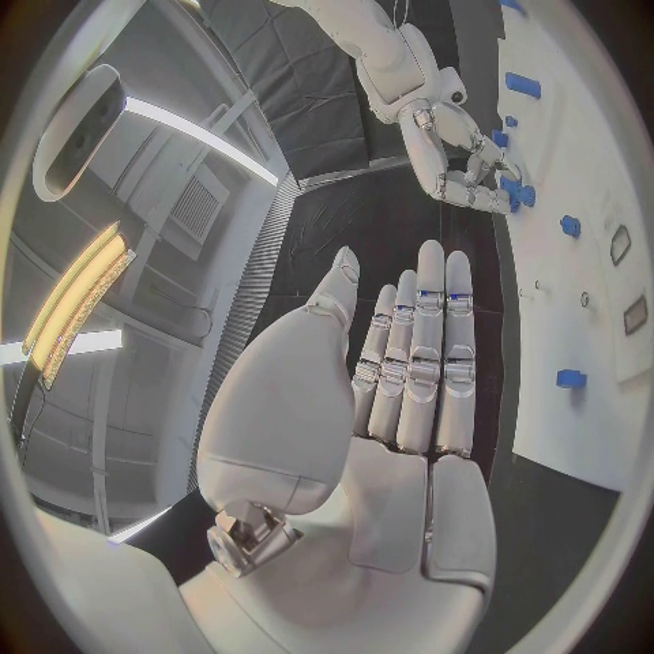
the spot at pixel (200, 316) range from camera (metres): 1.79
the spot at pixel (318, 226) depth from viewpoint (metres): 1.14
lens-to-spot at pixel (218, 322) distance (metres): 1.68
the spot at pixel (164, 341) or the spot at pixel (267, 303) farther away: spot at pixel (164, 341)
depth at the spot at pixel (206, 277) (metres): 1.86
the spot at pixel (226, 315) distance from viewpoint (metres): 1.64
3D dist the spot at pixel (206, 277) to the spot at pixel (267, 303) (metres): 1.24
